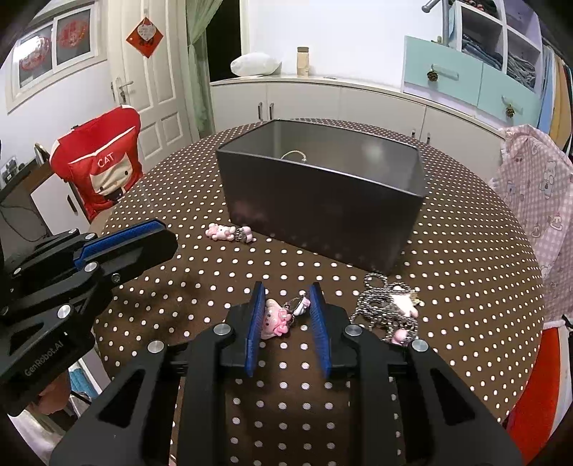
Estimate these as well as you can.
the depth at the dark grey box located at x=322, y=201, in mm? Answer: 129 mm
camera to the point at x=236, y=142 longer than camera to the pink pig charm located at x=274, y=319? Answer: yes
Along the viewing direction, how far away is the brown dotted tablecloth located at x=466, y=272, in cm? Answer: 14 cm
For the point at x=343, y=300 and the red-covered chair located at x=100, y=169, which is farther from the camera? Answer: the red-covered chair located at x=100, y=169
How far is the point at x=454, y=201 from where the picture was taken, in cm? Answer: 21 cm
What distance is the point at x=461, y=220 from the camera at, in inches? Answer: 7 in
